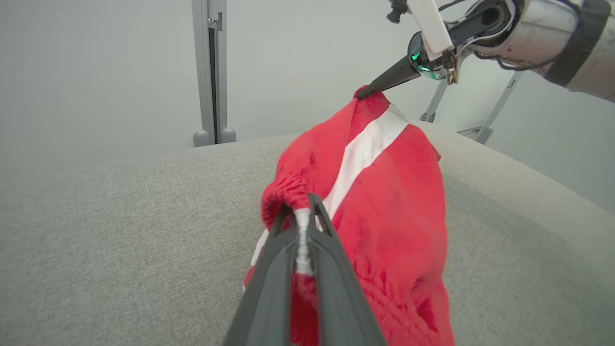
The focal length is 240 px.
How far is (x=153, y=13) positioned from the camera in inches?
16.53

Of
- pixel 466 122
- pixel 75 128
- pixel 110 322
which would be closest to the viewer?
pixel 110 322

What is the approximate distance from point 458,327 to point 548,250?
18.7 cm

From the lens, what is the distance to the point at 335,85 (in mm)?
743

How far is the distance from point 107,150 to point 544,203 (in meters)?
0.814

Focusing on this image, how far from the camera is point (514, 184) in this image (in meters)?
0.367

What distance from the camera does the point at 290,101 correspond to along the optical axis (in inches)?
27.13

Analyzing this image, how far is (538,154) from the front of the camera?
0.908 meters

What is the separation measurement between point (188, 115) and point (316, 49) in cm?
38.2

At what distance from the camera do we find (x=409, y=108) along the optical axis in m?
1.019

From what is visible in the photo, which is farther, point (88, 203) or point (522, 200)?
point (522, 200)

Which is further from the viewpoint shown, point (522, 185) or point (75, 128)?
point (75, 128)

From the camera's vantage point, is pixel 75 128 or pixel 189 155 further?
pixel 75 128

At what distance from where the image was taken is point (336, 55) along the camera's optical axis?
68.7 centimetres

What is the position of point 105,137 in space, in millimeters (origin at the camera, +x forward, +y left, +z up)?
(481, 430, 100)

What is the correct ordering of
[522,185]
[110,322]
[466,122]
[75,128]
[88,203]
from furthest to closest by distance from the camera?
1. [466,122]
2. [75,128]
3. [522,185]
4. [88,203]
5. [110,322]

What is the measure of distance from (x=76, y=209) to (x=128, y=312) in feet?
0.373

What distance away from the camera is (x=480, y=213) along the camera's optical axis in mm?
280

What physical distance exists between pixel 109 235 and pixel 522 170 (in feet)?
1.965

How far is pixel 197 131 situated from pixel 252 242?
1.635 feet

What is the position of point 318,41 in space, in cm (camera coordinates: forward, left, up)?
(63.3, -2.6, 39.1)

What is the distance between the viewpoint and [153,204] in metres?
0.202

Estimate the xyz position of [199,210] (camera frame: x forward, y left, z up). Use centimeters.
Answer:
(20.6, 9.6, -2.3)
